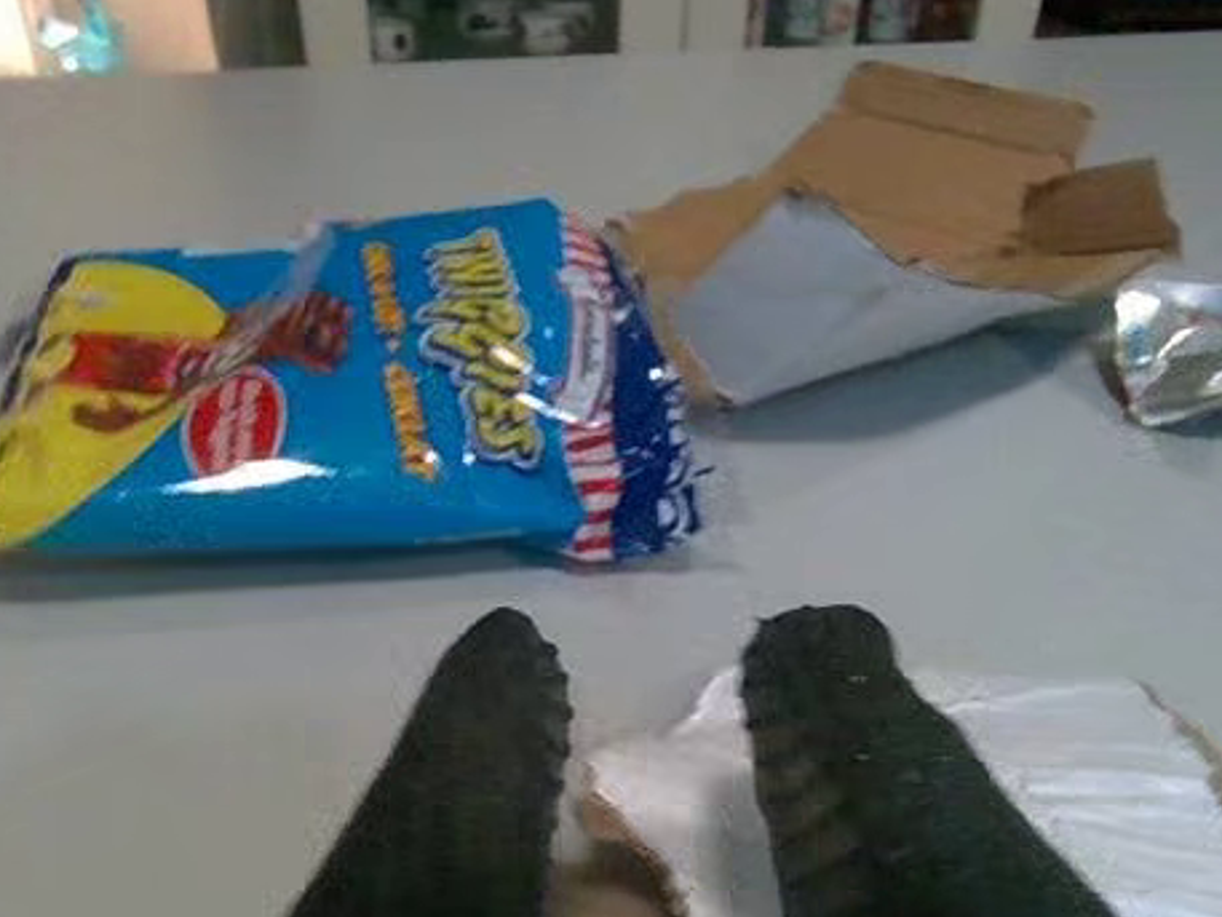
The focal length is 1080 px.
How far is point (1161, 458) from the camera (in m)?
0.246
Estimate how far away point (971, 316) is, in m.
0.238
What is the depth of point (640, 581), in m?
0.212
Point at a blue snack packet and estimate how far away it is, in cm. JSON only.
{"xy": [319, 378], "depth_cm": 20.8}
